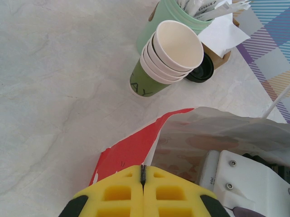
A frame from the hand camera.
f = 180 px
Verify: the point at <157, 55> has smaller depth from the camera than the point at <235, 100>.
Yes
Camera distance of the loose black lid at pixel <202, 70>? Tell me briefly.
Its depth is about 48.3 cm.
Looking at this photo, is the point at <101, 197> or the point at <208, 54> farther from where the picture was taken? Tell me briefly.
The farther one is the point at <208, 54>.
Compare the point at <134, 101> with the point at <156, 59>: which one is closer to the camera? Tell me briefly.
The point at <156, 59> is nearer.
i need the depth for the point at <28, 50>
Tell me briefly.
The camera is 33.1 cm from the point at <28, 50>.
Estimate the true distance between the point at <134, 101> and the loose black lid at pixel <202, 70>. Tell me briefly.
22.3 cm
